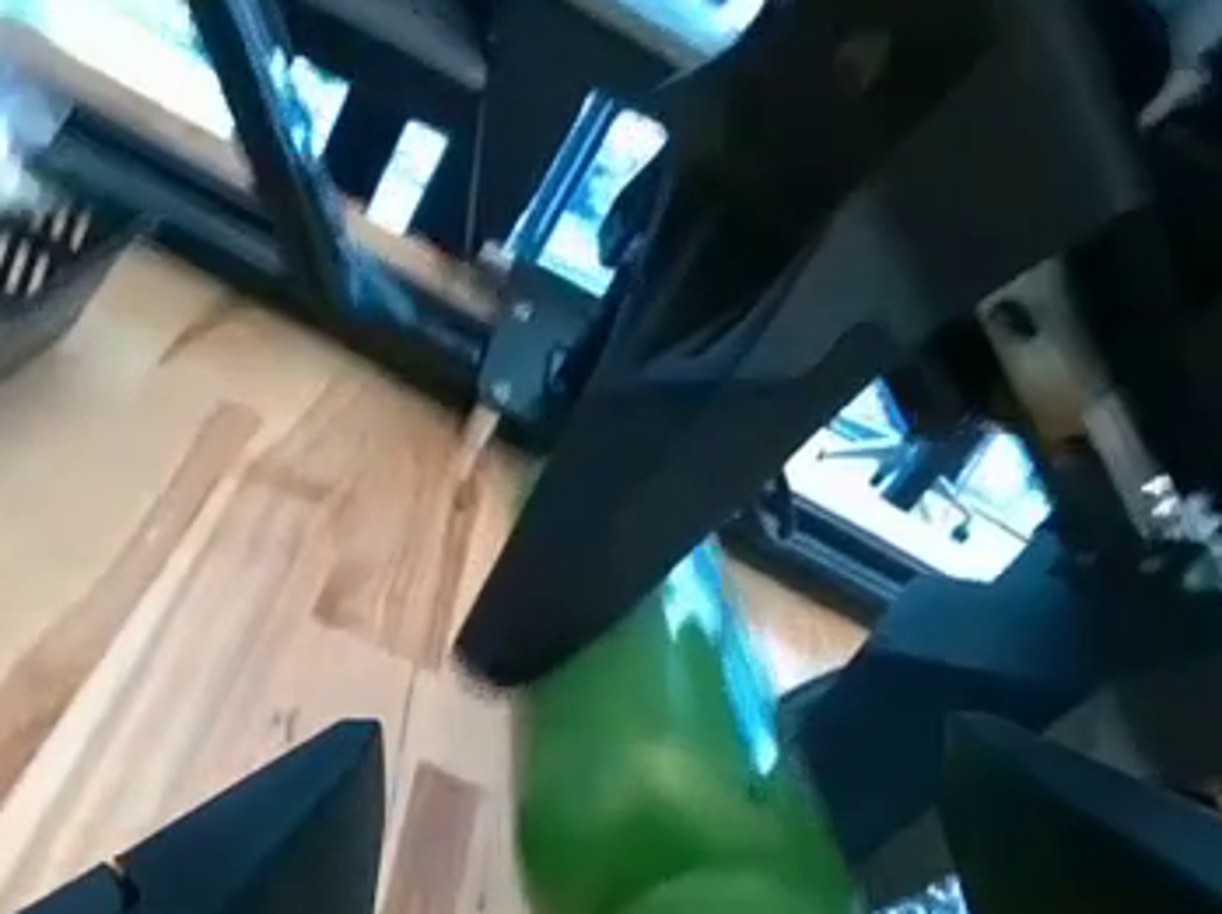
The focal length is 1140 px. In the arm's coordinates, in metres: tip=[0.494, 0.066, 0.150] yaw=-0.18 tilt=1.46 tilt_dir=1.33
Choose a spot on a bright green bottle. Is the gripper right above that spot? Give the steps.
Bright green bottle: at (681, 859)
Spot straight below the gripper: (689, 754)
Gap right in the image: about -0.005 m
Gap up in the image: about -0.021 m
Image right, in the arm's axes = (cos(yaw), sin(yaw)) = (cos(-0.18), sin(-0.18)) = (0.984, -0.179)
Image up, in the arm's axes = (-sin(yaw), cos(yaw)) = (0.179, 0.984)
Move = gap right * image right + gap up * image up = -0.005 * (0.984, -0.179) + (-0.021) * (0.179, 0.984) = (-0.009, -0.020) m
Target = tip + move = (0.494, 0.066) + (-0.009, -0.020) = (0.485, 0.046) m
Length of the move = sqrt((-0.009)^2 + (-0.020)^2) = 0.022 m
Lined up (within 0.02 m)? 0.022 >= 0.02, so no
